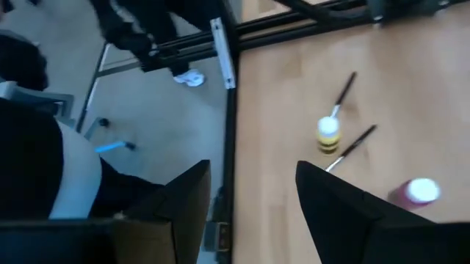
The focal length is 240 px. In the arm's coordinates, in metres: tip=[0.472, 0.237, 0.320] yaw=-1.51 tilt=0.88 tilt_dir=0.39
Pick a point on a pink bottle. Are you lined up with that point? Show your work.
Pink bottle: at (415, 192)
Spot straight below the gripper: (314, 226)
Gap right in the image ≈ 0.125 m
Gap up in the image ≈ 0.026 m
Image right, in the arm's axes = (cos(yaw), sin(yaw)) = (cos(-1.51), sin(-1.51)) = (0.061, -0.998)
Image up, in the arm's axes = (-sin(yaw), cos(yaw)) = (0.998, 0.061)
Move = gap right × image right + gap up × image up = 0.125 × (0.061, -0.998) + 0.026 × (0.998, 0.061) = (0.034, -0.123) m
Goal = tip + move = (0.472, 0.237) + (0.034, -0.123) = (0.506, 0.114) m
Length of the move = √(0.034² + (-0.123)²) = 0.128 m
Lined up (within 0.02 m)? 0.128 ≥ 0.02, so no
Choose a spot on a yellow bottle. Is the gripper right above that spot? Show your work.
Yellow bottle: at (328, 133)
Spot straight below the gripper: (314, 226)
Gap right in the image ≈ 0.043 m
Gap up in the image ≈ 0.116 m
Image right, in the arm's axes = (cos(yaw), sin(yaw)) = (cos(-1.51), sin(-1.51)) = (0.061, -0.998)
Image up, in the arm's axes = (-sin(yaw), cos(yaw)) = (0.998, 0.061)
Move = gap right × image right + gap up × image up = 0.043 × (0.061, -0.998) + 0.116 × (0.998, 0.061) = (0.118, -0.036) m
Goal = tip + move = (0.472, 0.237) + (0.118, -0.036) = (0.590, 0.201) m
Length of the move = √(0.118² + (-0.036)²) = 0.123 m
Lined up (within 0.02 m)? 0.123 ≥ 0.02, so no
